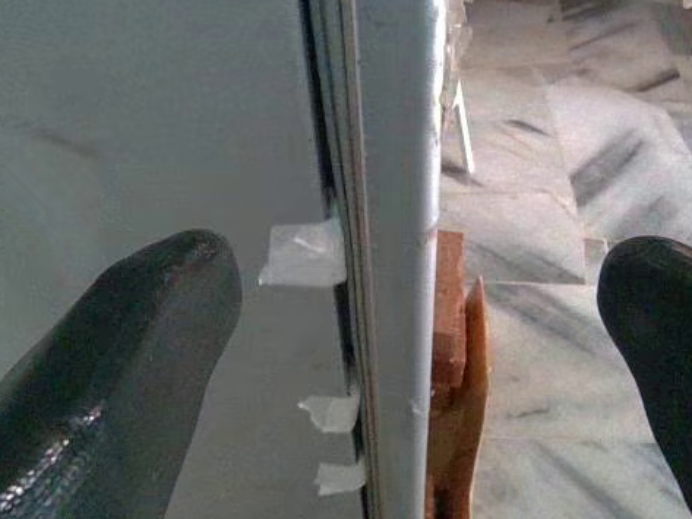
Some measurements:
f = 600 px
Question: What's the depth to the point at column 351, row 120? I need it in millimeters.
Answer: 195 mm

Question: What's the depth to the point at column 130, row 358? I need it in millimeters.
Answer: 67 mm

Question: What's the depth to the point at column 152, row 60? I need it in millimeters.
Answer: 180 mm

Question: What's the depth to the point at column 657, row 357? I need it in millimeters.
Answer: 80 mm

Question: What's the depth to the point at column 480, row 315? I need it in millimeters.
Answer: 957 mm

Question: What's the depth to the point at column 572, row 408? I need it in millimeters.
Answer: 922 mm

